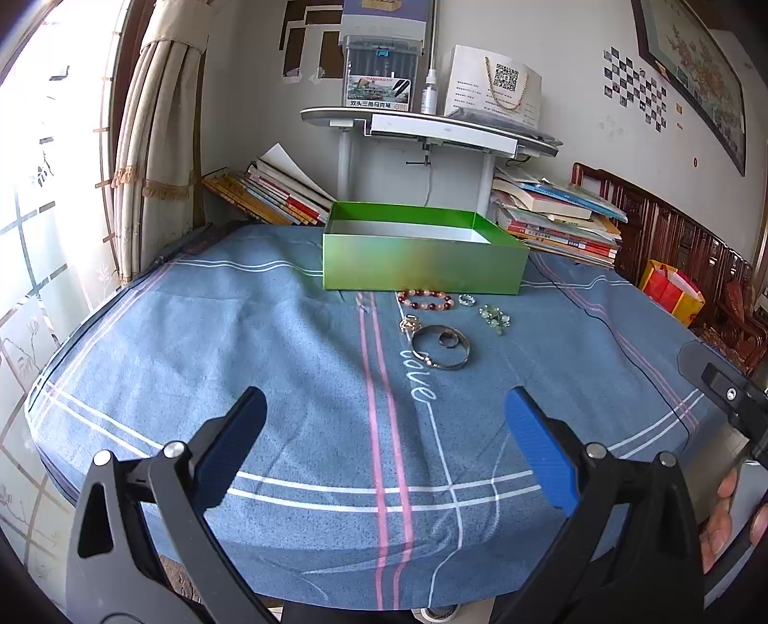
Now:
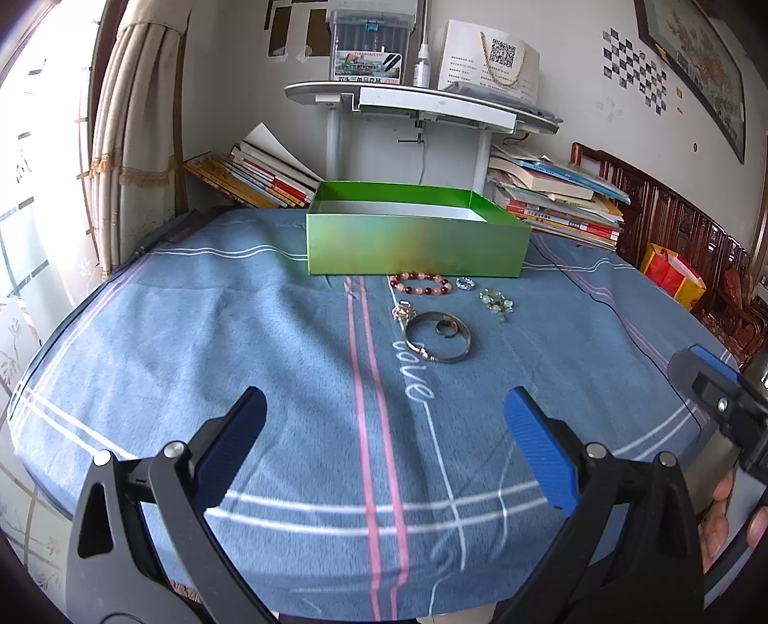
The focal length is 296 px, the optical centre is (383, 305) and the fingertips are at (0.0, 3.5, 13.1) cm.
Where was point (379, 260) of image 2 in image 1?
[388, 278]
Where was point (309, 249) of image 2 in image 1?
[324, 266]
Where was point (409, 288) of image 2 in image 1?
[415, 304]
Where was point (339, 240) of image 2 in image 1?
[351, 258]
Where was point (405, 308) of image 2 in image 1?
[411, 321]
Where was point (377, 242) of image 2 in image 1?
[386, 261]
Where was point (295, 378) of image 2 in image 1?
[313, 380]
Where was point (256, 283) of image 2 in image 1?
[274, 296]
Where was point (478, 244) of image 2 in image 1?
[480, 263]
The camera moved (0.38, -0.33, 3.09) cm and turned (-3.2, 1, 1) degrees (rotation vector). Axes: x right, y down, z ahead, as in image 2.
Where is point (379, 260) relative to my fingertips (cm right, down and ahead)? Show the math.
In image 1: (388, 278)
Lens distortion: small
With the camera's turn undone = (388, 278) rotated by (3.2, -1, -1) degrees = (382, 261)
Parallax in x = 382 - 379 = 3 px, too small to triangulate
Estimated depth: about 33.1 cm
Right of the camera = (x - centre x) * depth / focal length = (379 - 383) * 33.1 / 296 = -0.4 cm
Down from the camera = (y - centre y) * depth / focal length = (260 - 305) * 33.1 / 296 = -5.0 cm
From the fingertips = (right, down, depth) - fingertips = (-0.4, -5.0, 33.1) - (0.0, 3.5, 13.1) = (-0.4, -8.5, 20.0) cm
Is that point where the fingertips would close? no
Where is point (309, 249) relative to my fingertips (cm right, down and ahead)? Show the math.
In image 1: (324, 266)
Lens distortion: small
With the camera's turn undone = (324, 266) rotated by (3.2, -1, -1) degrees = (317, 250)
Parallax in x = 317 - 309 = 8 px, too small to triangulate
Estimated depth: about 31.1 cm
Right of the camera: about -8.1 cm
Down from the camera: about -6.0 cm
From the fingertips = (right, down, depth) - fingertips = (-8.1, -6.0, 31.1) - (0.0, 3.5, 13.1) = (-8.1, -9.5, 18.0) cm
Is that point where the fingertips would close? no
